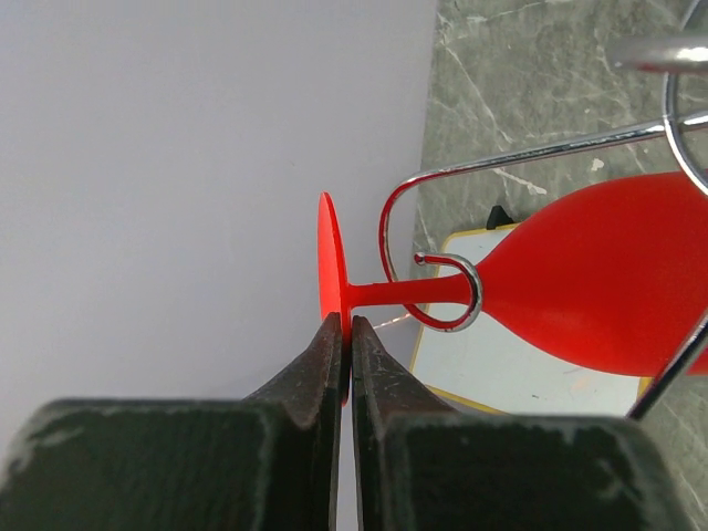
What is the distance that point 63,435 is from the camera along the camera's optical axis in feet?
0.112

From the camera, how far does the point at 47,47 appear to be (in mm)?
386

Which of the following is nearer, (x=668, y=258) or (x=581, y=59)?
(x=668, y=258)

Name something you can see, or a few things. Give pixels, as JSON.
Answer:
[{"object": "wine glass rack", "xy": [478, 290]}, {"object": "red wine glass", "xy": [597, 277]}]

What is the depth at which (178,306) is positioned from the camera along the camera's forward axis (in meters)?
0.566

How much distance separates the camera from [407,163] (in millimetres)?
650

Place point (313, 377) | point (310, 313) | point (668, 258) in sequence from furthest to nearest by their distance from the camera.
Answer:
point (310, 313), point (668, 258), point (313, 377)

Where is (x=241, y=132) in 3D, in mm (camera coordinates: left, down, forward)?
(131, -160, 509)

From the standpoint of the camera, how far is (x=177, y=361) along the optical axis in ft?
1.970

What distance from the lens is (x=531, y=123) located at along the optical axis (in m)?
0.476

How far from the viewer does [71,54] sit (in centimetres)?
39.7

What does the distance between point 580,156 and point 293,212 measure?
350 millimetres

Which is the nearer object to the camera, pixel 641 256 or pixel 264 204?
pixel 641 256

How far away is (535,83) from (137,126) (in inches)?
16.73

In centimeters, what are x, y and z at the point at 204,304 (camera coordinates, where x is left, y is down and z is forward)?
(20.1, 4.9, 58.3)

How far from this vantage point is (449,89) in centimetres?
57.2

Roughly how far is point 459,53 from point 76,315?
1.853 ft

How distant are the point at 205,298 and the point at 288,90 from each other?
287 millimetres
